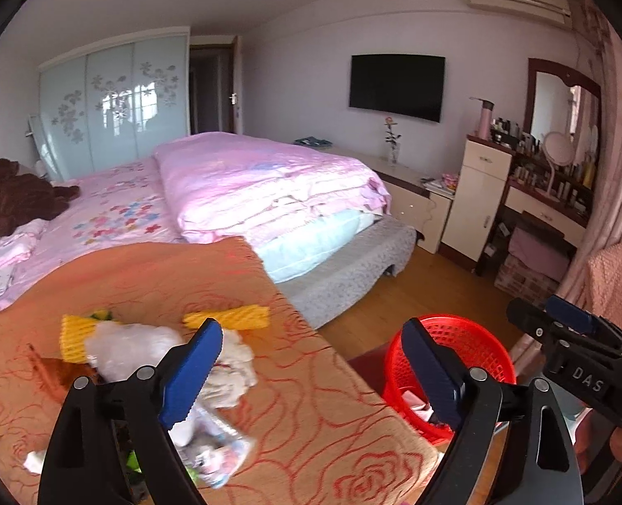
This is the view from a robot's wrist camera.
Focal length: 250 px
How much more distant from the viewpoint is the white cabinet at (475, 195) than the pink quilt at (261, 183)? No need to be exact. -> roughly 422 mm
Identify whichever of point (280, 320) and the orange rose-patterned cloth at (311, 413) lies farther from the camera. -> point (280, 320)
For the log: distance between the pink quilt at (261, 183) and point (307, 127)? No need to be exact. -> roughly 2254 mm
I want to know how far point (417, 305) is from the camera. No need to be exact. -> roughly 1126 mm
How far off is point (107, 156) from whoever took this picture? No need to be exact. -> roughly 2373 mm
